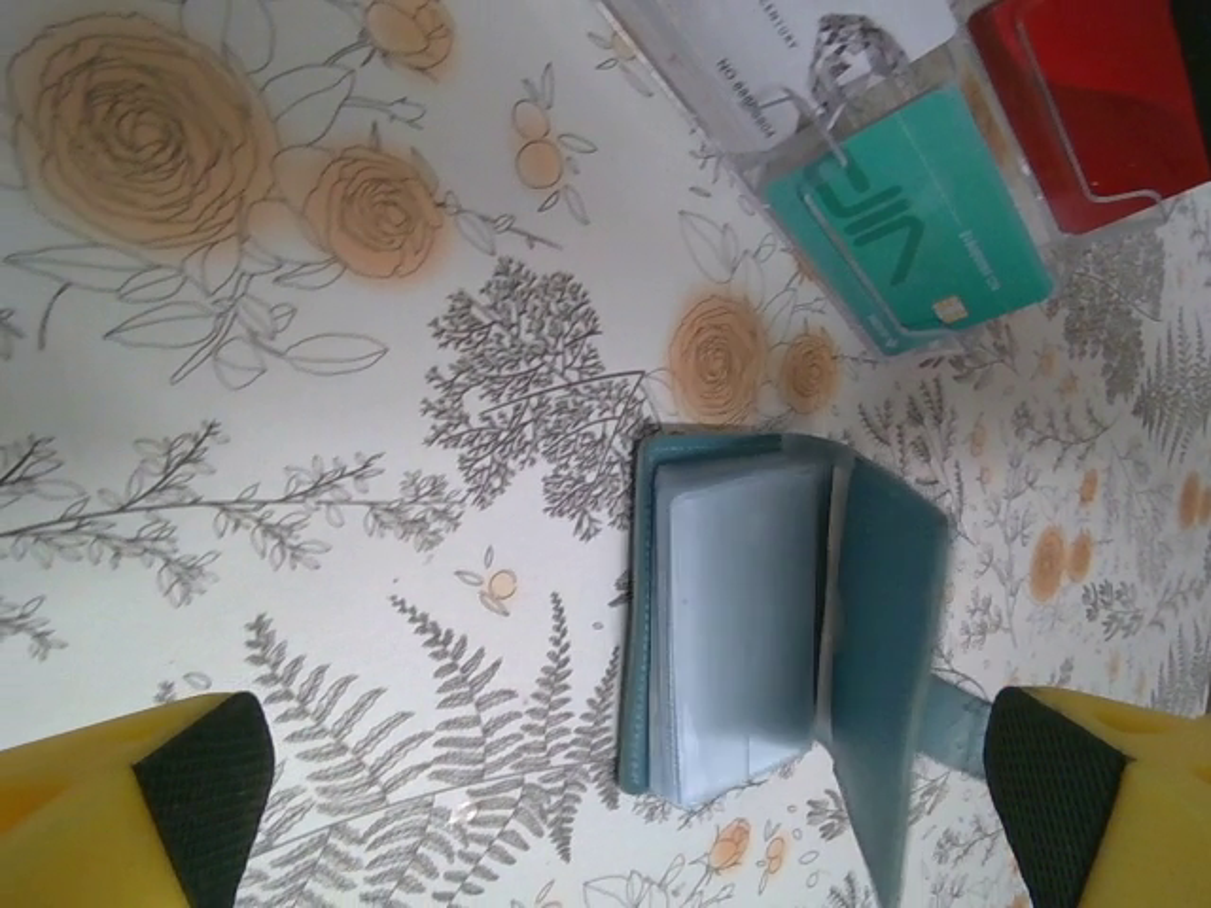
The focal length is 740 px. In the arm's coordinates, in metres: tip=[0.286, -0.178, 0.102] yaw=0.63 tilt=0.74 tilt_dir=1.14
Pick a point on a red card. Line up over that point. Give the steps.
Red card: at (1107, 76)
Spot straight below the gripper: (375, 579)
Offset right in the image ≈ 0.180 m
Offset up in the image ≈ 0.121 m
Image right, in the arm's axes = (cos(yaw), sin(yaw)) = (cos(0.63), sin(0.63)) = (0.808, 0.589)
Image up, in the arm's axes = (-sin(yaw), cos(yaw)) = (-0.589, 0.808)
Move = offset right × image right + offset up × image up = 0.180 × (0.808, 0.589) + 0.121 × (-0.589, 0.808) = (0.074, 0.204) m
Target = tip + move = (0.286, -0.178) + (0.074, 0.204) = (0.360, 0.026) m
Distance to move = √(0.074² + 0.204²) = 0.217 m
Lined up before the move (within 0.02 m)? 0.217 ≥ 0.02, so no
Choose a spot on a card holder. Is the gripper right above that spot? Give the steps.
Card holder: at (757, 644)
Spot straight below the gripper: (375, 579)
Offset right in the image ≈ 0.108 m
Offset up in the image ≈ -0.038 m
Image right, in the arm's axes = (cos(yaw), sin(yaw)) = (cos(0.63), sin(0.63)) = (0.808, 0.589)
Image up, in the arm's axes = (-sin(yaw), cos(yaw)) = (-0.589, 0.808)
Move = offset right × image right + offset up × image up = 0.108 × (0.808, 0.589) + (-0.038) × (-0.589, 0.808) = (0.110, 0.033) m
Target = tip + move = (0.286, -0.178) + (0.110, 0.033) = (0.396, -0.145) m
Distance to move = √(0.110² + 0.033²) = 0.115 m
Lined up (within 0.02 m)? 0.115 ≥ 0.02, so no
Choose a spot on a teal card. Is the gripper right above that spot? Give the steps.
Teal card: at (909, 218)
Spot straight below the gripper: (375, 579)
Offset right in the image ≈ 0.154 m
Offset up in the image ≈ 0.088 m
Image right, in the arm's axes = (cos(yaw), sin(yaw)) = (cos(0.63), sin(0.63)) = (0.808, 0.589)
Image up, in the arm's axes = (-sin(yaw), cos(yaw)) = (-0.589, 0.808)
Move = offset right × image right + offset up × image up = 0.154 × (0.808, 0.589) + 0.088 × (-0.589, 0.808) = (0.073, 0.162) m
Target = tip + move = (0.286, -0.178) + (0.073, 0.162) = (0.359, -0.016) m
Distance to move = √(0.073² + 0.162²) = 0.178 m
Lined up (within 0.02 m)? 0.178 ≥ 0.02, so no
